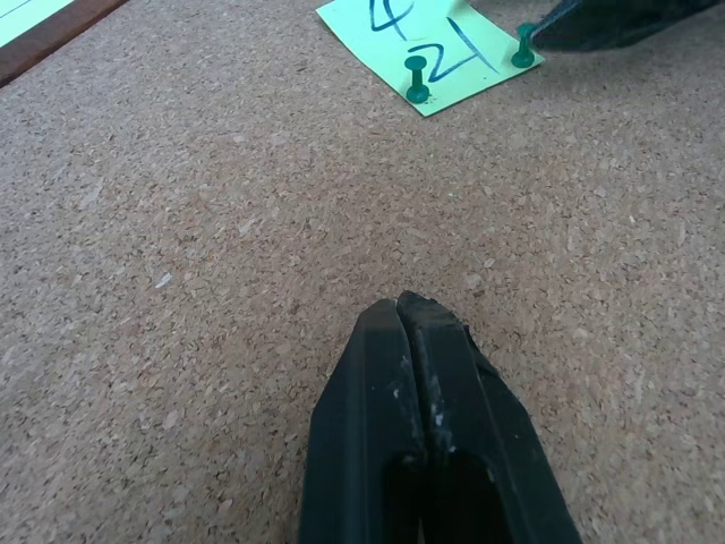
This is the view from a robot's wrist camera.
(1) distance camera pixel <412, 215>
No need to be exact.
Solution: 5 inches.
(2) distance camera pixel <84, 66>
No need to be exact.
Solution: 7 inches.
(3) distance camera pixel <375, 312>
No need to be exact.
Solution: 4 inches.
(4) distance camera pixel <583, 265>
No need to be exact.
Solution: 4 inches.
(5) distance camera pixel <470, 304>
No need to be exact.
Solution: 4 inches.
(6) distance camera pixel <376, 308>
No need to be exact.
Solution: 4 inches.
